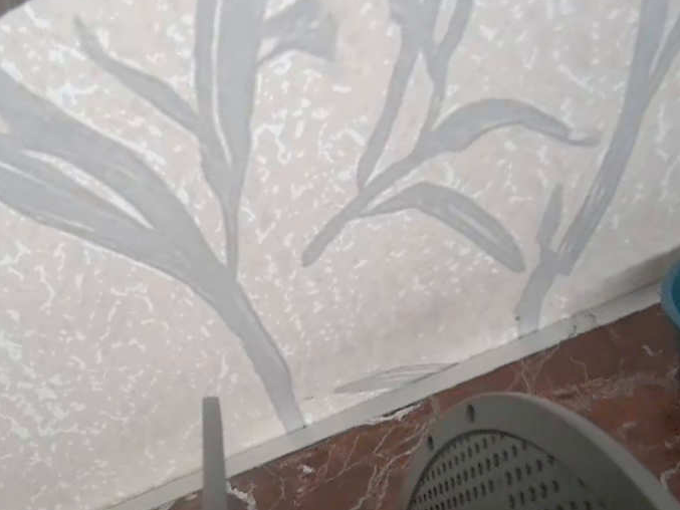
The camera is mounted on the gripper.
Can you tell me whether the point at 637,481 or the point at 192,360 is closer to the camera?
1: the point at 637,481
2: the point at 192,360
1: the point at 637,481

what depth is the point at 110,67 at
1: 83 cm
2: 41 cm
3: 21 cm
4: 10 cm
2: 41 cm

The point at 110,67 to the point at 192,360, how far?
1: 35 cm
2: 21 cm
2: 21 cm

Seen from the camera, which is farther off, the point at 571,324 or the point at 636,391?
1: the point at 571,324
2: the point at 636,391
1: the point at 571,324

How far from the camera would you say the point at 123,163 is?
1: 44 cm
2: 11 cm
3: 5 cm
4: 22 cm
1: 44 cm

